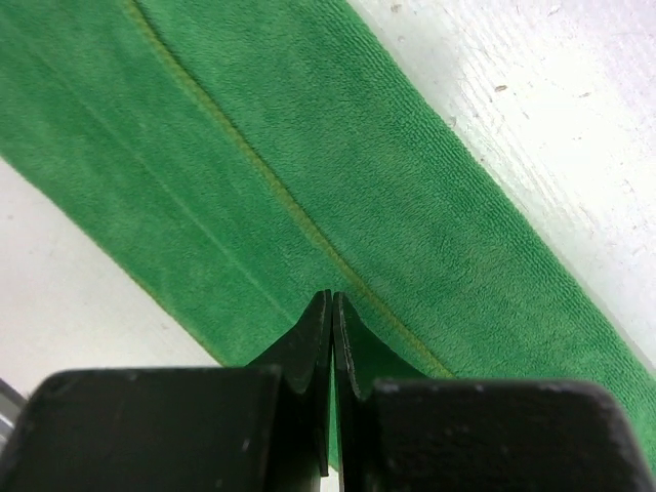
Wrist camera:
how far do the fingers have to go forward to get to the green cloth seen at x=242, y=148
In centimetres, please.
The green cloth seen at x=242, y=148 is 5.1 cm ahead.
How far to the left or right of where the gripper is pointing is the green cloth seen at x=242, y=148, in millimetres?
Approximately 36 mm left.
